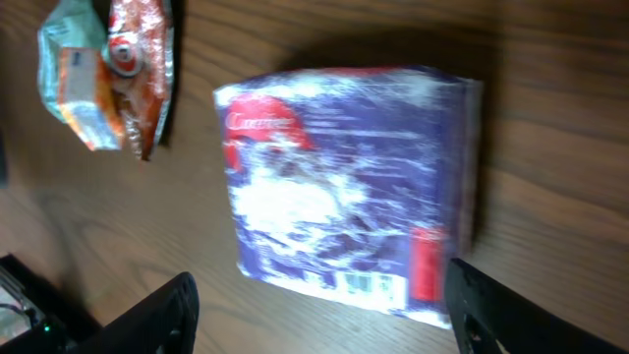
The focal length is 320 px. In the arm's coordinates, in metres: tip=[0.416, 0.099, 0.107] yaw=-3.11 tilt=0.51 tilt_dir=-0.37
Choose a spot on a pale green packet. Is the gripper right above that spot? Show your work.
Pale green packet: at (73, 29)
Where the gripper would land: (371, 224)
Offset right in the image ≈ -0.249 m
Offset up in the image ≈ 0.109 m
Image right, in the arm's axes = (cos(yaw), sin(yaw)) = (cos(-3.11), sin(-3.11)) = (-1.000, -0.032)
Image up, in the arm's axes = (-sin(yaw), cos(yaw)) = (0.032, -1.000)
Move = offset right · image right + offset up · image up = -0.249 · (-1.000, -0.032) + 0.109 · (0.032, -1.000) = (0.252, -0.101) m
Target = tip + move = (0.416, 0.099) + (0.252, -0.101) = (0.668, -0.002) m
Distance to move = √(0.252² + (-0.101)²) = 0.271 m
Lined up (within 0.02 m)? 0.271 ≥ 0.02, so no
